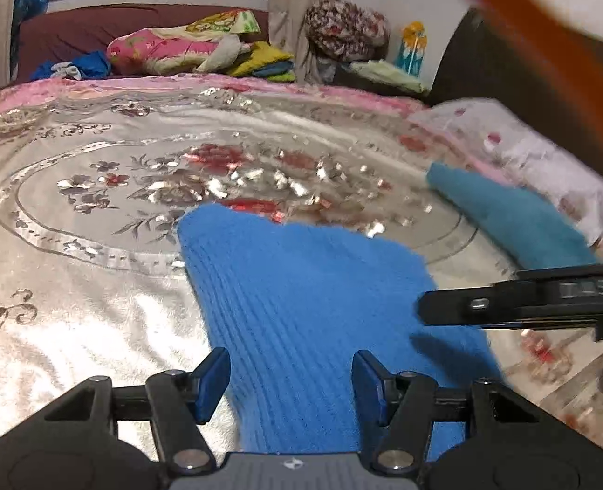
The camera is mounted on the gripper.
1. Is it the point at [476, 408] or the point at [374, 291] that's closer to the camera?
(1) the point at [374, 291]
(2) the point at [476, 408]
(2) the point at [476, 408]
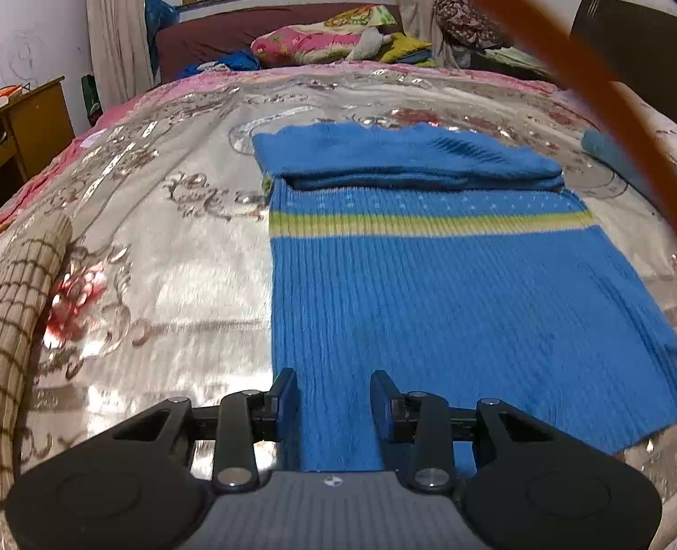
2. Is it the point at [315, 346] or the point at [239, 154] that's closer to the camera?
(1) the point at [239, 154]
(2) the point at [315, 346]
(2) the point at [315, 346]
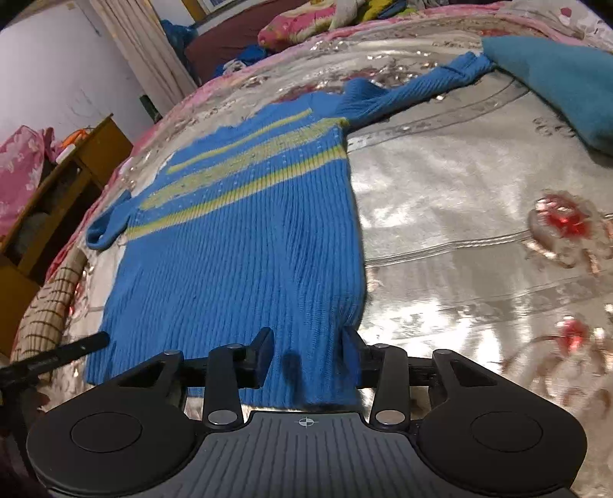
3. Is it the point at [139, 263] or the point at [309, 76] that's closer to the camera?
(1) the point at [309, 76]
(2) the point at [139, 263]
(2) the point at [139, 263]
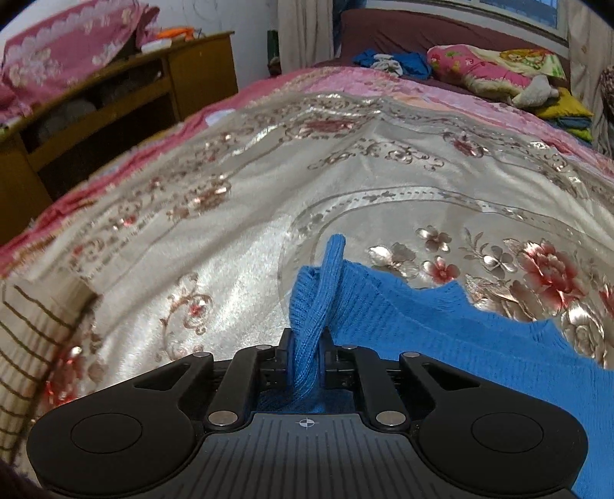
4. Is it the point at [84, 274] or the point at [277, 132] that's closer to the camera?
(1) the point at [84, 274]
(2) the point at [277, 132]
(1) the point at [84, 274]
